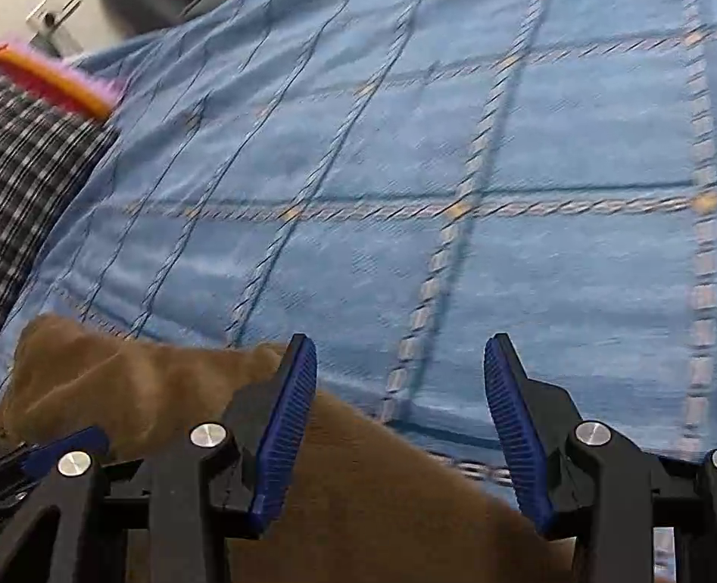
**Question:** the bedspread at x=628, y=151 further than 0.4m from cam
Return a boolean.
**Answer:** False

**Question:** Check: pixel x=716, y=352 nearer than 0.09m to camera? Return a boolean.
**Answer:** False

**Question:** What distance separates pixel x=577, y=444 from the camera? Answer in a sentence.
**Answer:** That's 0.073m.

**Question:** Looking at this photo, what's the depth of pixel x=521, y=557? Tell me briefly.
**Answer:** Maybe 0.122m.

